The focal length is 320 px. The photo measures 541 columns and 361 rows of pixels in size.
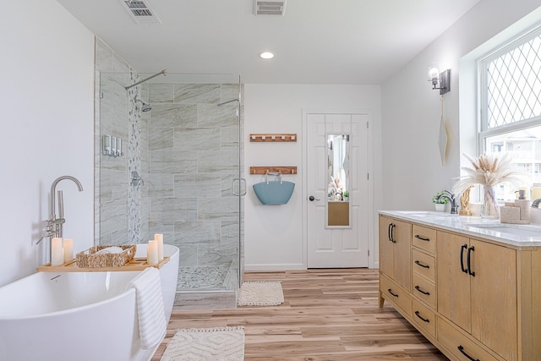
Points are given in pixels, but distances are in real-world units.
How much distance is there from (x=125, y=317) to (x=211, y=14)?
2.17 metres

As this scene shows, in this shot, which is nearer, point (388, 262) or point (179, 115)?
point (388, 262)

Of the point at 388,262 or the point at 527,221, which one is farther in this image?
the point at 388,262

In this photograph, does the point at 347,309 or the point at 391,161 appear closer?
the point at 347,309

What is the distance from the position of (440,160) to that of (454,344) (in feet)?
5.27

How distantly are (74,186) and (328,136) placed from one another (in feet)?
9.81

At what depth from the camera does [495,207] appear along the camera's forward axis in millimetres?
2191

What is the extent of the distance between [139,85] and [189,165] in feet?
3.37

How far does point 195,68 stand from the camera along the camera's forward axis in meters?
3.61

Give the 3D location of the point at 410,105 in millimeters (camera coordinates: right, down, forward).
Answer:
(1512, -813, 3449)

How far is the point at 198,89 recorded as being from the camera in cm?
353

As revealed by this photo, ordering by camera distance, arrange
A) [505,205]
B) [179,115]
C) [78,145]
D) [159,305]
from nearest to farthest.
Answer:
[159,305] → [505,205] → [78,145] → [179,115]

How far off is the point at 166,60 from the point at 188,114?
0.60 m

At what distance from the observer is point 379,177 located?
432cm

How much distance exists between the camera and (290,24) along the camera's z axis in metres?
2.61

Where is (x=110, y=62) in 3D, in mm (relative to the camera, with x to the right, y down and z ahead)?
(-1548, -1143, 3084)

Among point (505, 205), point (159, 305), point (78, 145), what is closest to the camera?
point (159, 305)

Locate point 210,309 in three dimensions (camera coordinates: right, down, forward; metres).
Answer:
(-0.56, 1.19, 2.95)

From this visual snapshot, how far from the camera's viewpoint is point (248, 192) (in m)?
4.21

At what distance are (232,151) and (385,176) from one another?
207 cm

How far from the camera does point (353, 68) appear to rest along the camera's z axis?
3.67 m

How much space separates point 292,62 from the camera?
3.45 m

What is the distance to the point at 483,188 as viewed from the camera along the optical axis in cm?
225
